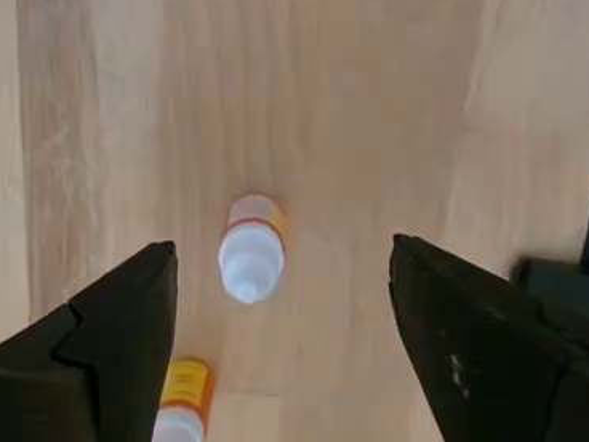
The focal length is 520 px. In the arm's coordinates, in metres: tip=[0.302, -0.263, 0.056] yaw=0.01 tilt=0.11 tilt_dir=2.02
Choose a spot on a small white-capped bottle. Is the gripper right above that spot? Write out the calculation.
Small white-capped bottle: pixel (253, 234)
Where the gripper would land: (272, 176)
Error right in the picture: about -0.005 m
Error up in the picture: about -0.007 m
Picture right, in the arm's axes = (cos(yaw), sin(yaw)) = (cos(0.01), sin(0.01)) = (1.000, 0.010)
Picture up, in the arm's axes = (-sin(yaw), cos(yaw)) = (-0.010, 1.000)
Move = error right * picture right + error up * picture up = -0.005 * (1.000, 0.010) + (-0.007) * (-0.010, 1.000) = (-0.005, -0.007) m
Target = tip + move = (0.302, -0.263) + (-0.005, -0.007) = (0.297, -0.270) m
Length of the move = sqrt((-0.005)^2 + (-0.007)^2) = 0.009 m
Lined up (within 0.02 m)? 0.009 < 0.02, so yes
